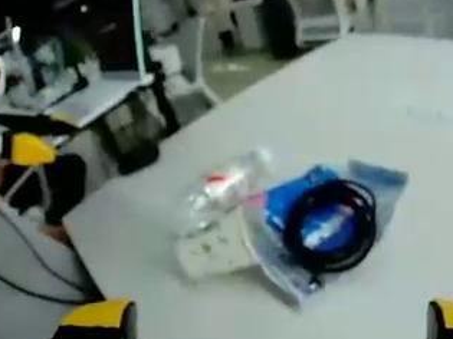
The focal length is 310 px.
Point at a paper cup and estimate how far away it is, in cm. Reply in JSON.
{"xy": [220, 249], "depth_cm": 30.1}
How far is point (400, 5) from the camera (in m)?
0.995
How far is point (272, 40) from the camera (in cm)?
351.9
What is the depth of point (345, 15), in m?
2.382
